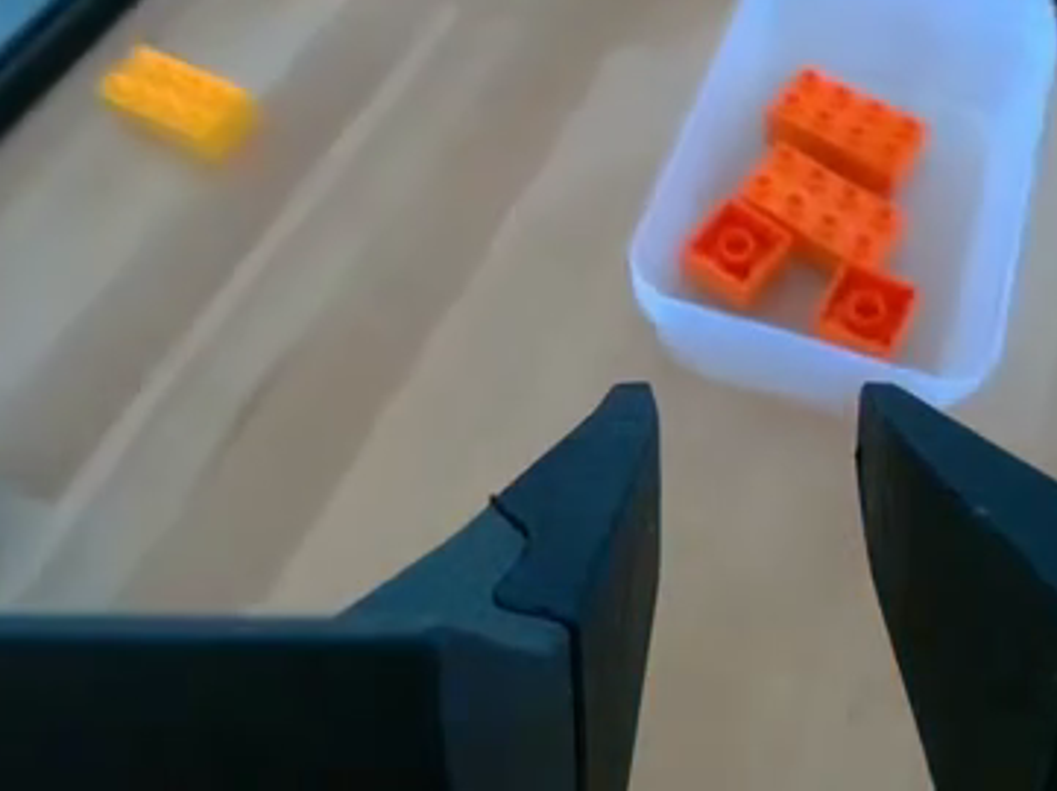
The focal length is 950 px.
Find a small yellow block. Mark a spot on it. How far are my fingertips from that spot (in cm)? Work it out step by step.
Where the fingertips would meet: at (751, 440), depth ≈ 11.0 cm
Small yellow block: at (197, 106), depth ≈ 42.7 cm
Ahead = object depth − fingertip depth = 42.7 − 11.0 = 31.7 cm
Right of the fingertips ≈ -22.1 cm
Down from the fingertips ≈ -9.5 cm
Straight-line distance = √(ahead² + right² + down²) = √(31.7² + (-22.1)² + (-9.5)²) = 39.8 cm
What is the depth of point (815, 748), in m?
0.31
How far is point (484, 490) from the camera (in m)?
0.35
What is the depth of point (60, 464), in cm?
36.1
